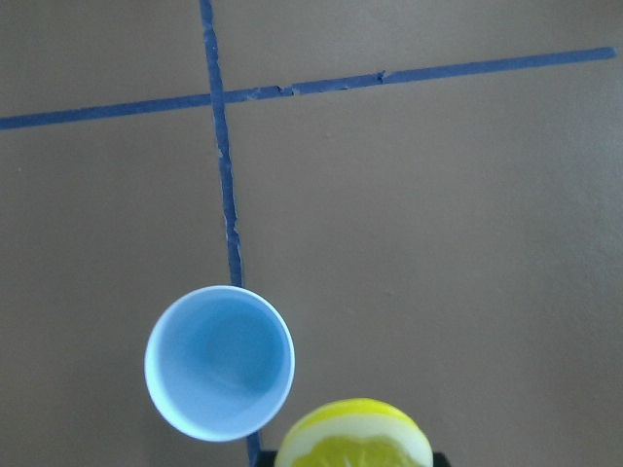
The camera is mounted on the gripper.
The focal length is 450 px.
The spot at (466, 316) appears at a camera distance of 32.3 centimeters.
The spot at (479, 428) and the spot at (75, 437) sit about 27.4 centimeters from each other.
The spot at (76, 340) is at a depth of 31.2 centimeters.
In the real scene, the spot at (42, 315) and the spot at (76, 340) are separated by 3.0 centimeters, point to point.
Relative to the camera, the spot at (457, 425) sits at a depth of 31.0 centimeters.
The range from the camera to the spot at (28, 354) is 31.0 centimeters.
